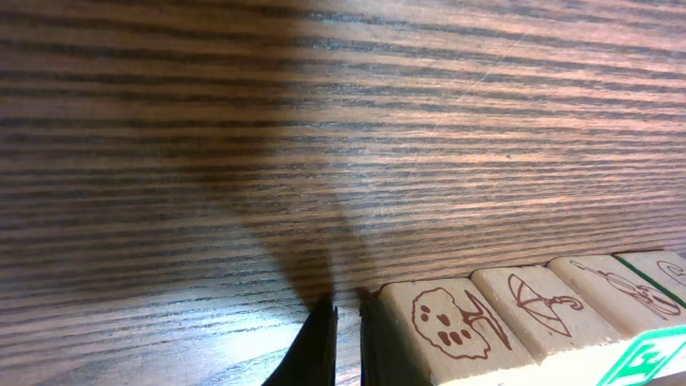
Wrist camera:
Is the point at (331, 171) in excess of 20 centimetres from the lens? no
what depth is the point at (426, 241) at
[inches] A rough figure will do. It's roughly 4 inches from the lens.
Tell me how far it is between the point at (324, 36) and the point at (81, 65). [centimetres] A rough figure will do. I get 4 centimetres.
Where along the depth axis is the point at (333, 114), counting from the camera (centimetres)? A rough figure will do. Approximately 7 centimetres.
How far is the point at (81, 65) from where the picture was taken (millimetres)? Around 53 millimetres.
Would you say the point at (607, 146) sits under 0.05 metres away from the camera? no
